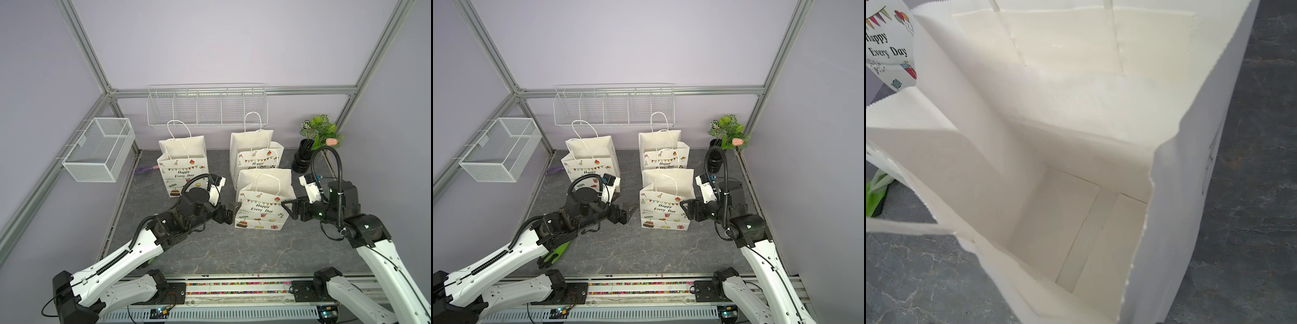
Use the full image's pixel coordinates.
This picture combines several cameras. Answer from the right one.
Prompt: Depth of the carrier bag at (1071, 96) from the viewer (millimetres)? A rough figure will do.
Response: Around 216 mm

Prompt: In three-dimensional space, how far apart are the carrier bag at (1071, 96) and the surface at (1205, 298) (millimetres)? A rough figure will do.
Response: Around 245 mm

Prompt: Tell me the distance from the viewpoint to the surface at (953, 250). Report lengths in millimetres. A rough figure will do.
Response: Around 398 mm

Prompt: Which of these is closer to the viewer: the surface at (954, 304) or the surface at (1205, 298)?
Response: The surface at (1205, 298)

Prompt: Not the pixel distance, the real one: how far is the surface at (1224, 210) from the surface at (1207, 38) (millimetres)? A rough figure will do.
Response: Around 253 mm

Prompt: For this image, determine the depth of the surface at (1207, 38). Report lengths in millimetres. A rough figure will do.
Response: Around 138 mm

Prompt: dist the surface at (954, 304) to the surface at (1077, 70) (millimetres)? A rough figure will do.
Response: Around 349 mm

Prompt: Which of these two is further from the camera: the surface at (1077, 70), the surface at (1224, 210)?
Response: The surface at (1224, 210)

